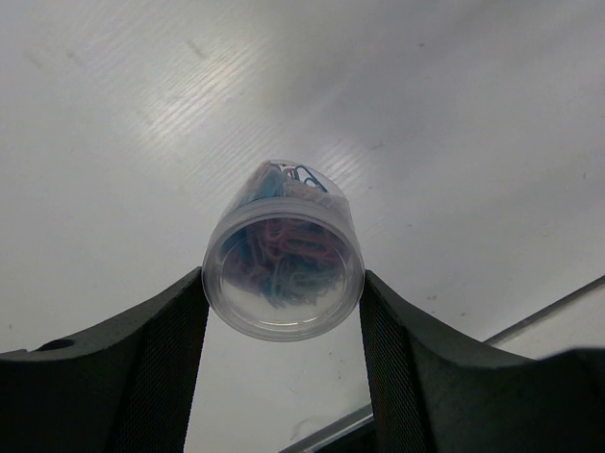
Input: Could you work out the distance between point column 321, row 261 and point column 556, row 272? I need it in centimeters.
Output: approximately 31.7 cm
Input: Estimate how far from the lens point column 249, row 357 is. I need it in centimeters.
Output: approximately 39.0 cm
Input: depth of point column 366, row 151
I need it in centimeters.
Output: approximately 29.9 cm
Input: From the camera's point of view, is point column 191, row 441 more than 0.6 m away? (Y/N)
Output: N
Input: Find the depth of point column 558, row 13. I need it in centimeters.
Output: approximately 25.9 cm
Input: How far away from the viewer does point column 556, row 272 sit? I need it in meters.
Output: approximately 0.352 m
